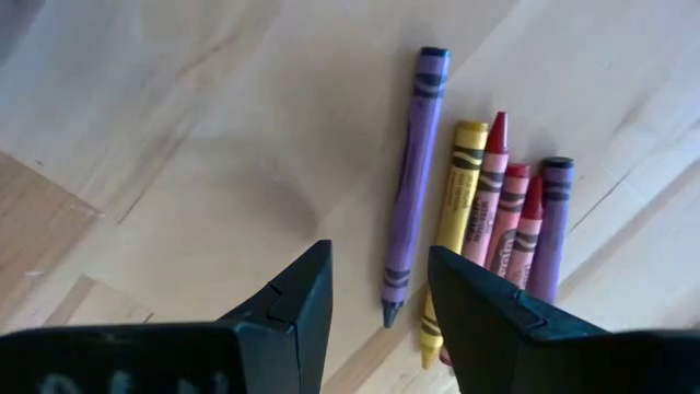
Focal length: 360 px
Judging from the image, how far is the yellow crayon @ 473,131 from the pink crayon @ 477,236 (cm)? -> 3.5 cm
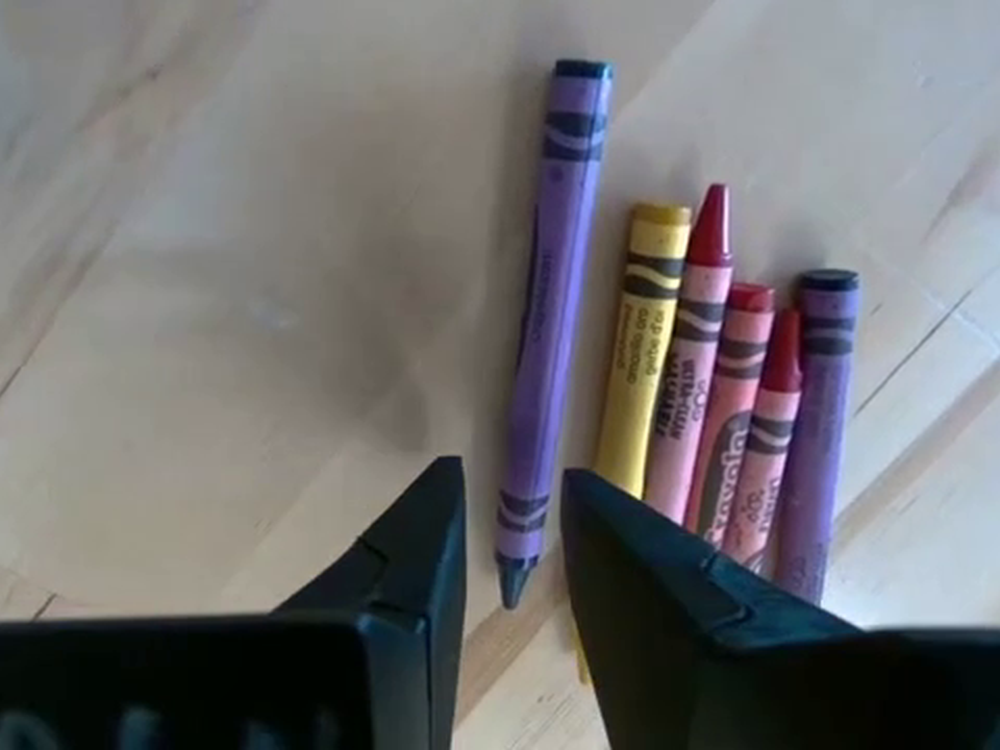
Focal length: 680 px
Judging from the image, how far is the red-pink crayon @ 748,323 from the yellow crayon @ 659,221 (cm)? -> 2.4 cm
